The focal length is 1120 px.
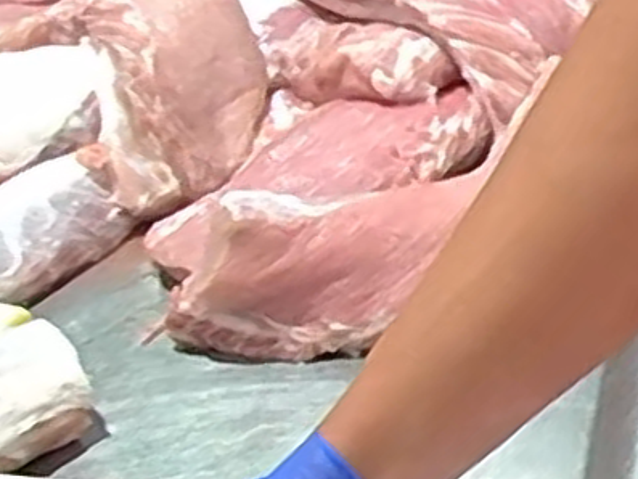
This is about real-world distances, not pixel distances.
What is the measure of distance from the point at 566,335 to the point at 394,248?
305mm

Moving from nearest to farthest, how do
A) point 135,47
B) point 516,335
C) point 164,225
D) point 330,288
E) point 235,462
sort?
point 516,335, point 235,462, point 330,288, point 164,225, point 135,47

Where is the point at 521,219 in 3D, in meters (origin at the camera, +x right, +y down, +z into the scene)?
(0.061, -0.006, 0.342)

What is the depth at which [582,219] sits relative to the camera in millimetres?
335

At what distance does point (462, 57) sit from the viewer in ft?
2.675

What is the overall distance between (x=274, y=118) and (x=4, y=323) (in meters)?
0.288

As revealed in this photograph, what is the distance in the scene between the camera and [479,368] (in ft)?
1.133

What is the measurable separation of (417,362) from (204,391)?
322mm

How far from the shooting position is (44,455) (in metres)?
0.602

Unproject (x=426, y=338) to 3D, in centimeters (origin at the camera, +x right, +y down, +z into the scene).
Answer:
(3.3, 3.1, 34.7)

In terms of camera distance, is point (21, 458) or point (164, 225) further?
point (164, 225)

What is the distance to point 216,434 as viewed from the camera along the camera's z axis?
0.610 metres

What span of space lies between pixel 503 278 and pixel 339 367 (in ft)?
1.042

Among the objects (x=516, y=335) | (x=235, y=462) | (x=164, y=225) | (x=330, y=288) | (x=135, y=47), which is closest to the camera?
(x=516, y=335)

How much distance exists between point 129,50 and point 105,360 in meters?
0.265

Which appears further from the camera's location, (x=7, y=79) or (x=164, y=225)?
(x=7, y=79)

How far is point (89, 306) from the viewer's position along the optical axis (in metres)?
0.750

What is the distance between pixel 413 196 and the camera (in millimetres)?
667

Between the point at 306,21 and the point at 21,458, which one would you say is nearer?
the point at 21,458

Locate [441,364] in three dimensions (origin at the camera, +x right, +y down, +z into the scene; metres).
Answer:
(0.037, 0.038, 0.345)

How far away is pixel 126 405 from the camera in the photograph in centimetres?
64.5

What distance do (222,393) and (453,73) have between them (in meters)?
0.314

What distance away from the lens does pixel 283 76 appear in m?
0.882
